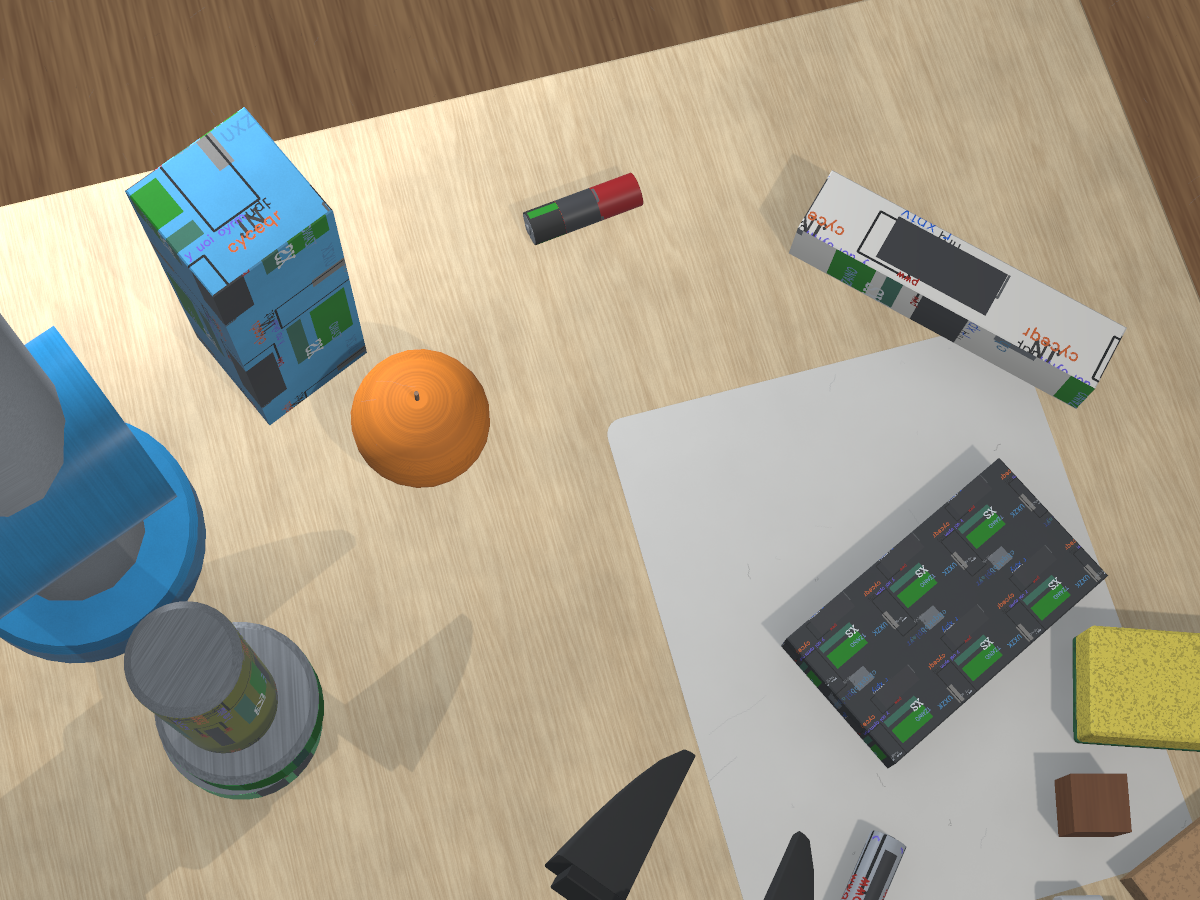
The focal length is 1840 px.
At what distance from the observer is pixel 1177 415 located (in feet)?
3.585

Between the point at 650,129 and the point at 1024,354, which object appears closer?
the point at 1024,354

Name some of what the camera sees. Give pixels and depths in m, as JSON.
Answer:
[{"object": "can", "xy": [200, 677], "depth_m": 0.821}]

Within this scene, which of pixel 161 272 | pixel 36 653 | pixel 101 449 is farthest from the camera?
pixel 161 272

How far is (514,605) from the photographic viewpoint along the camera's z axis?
1.044 meters

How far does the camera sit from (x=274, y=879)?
99.6 cm

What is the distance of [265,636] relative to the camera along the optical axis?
3.157 feet

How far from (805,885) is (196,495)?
1.503ft

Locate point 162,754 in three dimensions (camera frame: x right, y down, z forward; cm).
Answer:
(-24.0, 16.7, 101.2)

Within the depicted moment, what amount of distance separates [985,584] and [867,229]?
21.7 cm

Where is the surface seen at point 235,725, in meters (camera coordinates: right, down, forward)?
(-0.174, 0.132, 0.879)

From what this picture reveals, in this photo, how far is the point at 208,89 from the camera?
188.8cm

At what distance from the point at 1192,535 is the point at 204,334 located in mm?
579

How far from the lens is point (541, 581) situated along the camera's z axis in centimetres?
104.8

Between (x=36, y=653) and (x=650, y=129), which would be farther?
(x=650, y=129)

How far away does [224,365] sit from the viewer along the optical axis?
3.457 ft

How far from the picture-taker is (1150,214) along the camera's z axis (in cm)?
112.9
